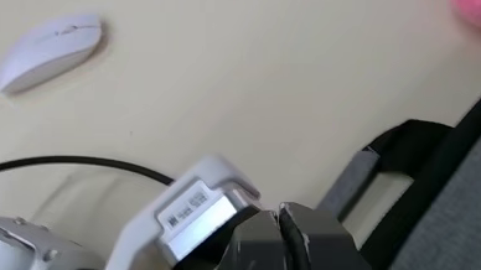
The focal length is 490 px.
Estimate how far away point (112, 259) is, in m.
0.186
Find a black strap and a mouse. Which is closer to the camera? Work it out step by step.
Black strap: at (402, 148), depth ≈ 25.5 cm
Mouse: at (57, 45), depth ≈ 41.5 cm
Depths: 25.5 < 41.5
Closer: black strap
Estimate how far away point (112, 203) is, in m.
0.320
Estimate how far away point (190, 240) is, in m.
0.177
